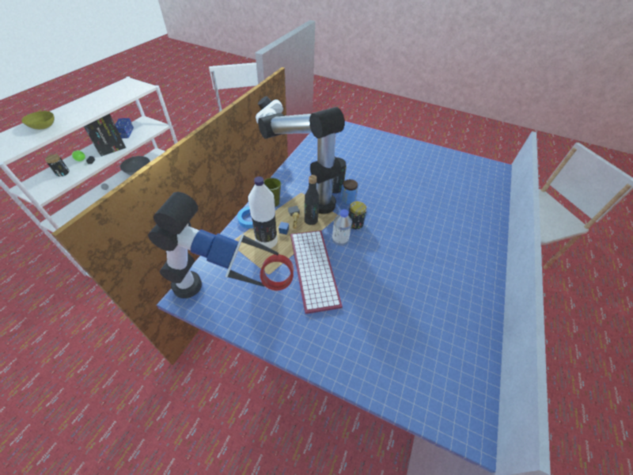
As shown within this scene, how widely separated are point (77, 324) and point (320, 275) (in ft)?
5.848

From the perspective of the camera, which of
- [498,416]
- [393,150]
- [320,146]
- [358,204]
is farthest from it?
[393,150]

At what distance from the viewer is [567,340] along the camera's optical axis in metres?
2.018

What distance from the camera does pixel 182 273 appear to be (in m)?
0.985

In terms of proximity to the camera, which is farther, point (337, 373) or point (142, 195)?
point (142, 195)

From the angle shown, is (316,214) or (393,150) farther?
(393,150)

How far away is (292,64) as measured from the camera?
2.463 m

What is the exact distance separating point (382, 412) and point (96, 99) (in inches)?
83.05

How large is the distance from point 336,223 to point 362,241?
0.163m

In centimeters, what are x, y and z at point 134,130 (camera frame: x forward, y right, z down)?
(202.7, -118.9, -69.9)

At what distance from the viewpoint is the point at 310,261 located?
1.179 m

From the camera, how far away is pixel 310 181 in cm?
116.9

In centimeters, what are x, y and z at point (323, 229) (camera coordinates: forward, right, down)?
(131.4, 2.8, -3.2)

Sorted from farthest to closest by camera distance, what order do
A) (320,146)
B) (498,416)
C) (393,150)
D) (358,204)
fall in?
1. (393,150)
2. (358,204)
3. (320,146)
4. (498,416)

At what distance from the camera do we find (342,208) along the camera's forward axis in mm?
1404

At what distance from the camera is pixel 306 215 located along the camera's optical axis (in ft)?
4.238

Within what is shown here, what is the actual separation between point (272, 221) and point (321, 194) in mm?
281

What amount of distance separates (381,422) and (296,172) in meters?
1.397

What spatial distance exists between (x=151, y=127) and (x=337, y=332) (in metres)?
1.877

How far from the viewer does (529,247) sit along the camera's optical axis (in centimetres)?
107.8

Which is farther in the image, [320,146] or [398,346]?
[320,146]

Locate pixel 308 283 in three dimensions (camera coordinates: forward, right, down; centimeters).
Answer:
(111.4, -2.7, 16.6)

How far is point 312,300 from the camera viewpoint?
107.1cm
